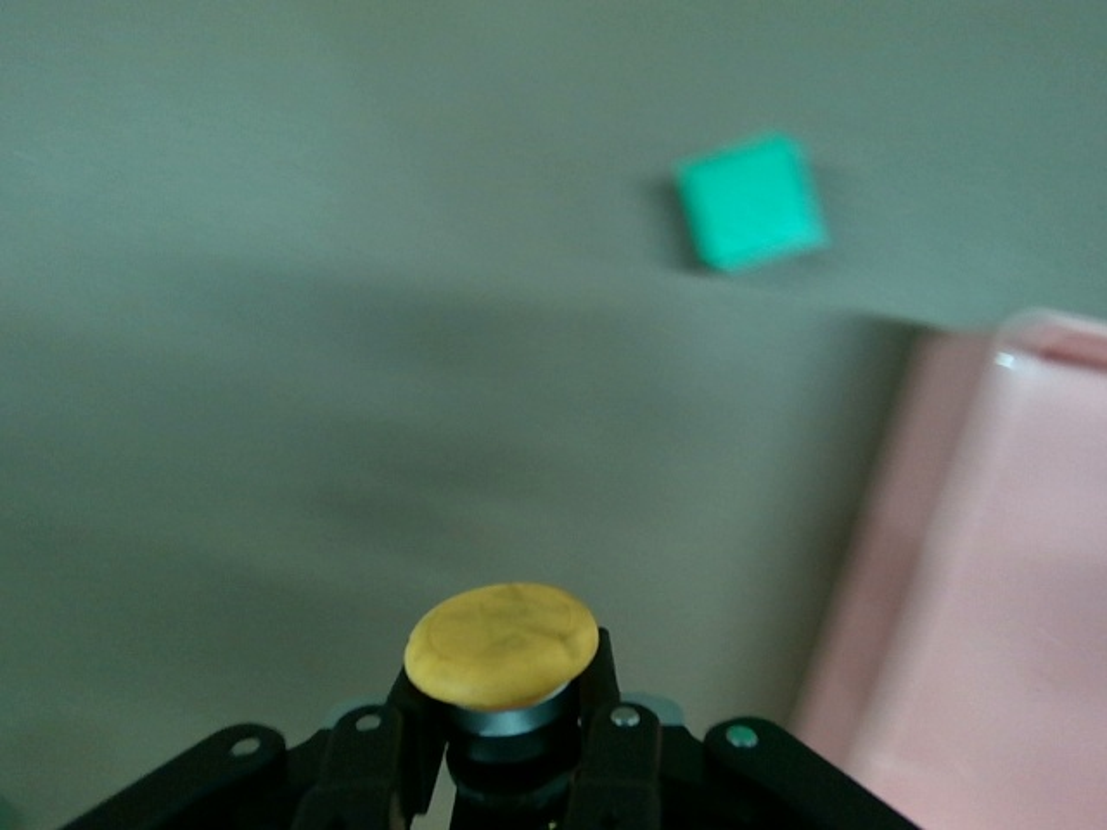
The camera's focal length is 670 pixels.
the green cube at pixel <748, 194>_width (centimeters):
6
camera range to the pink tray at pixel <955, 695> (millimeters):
375
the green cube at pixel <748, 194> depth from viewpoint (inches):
12
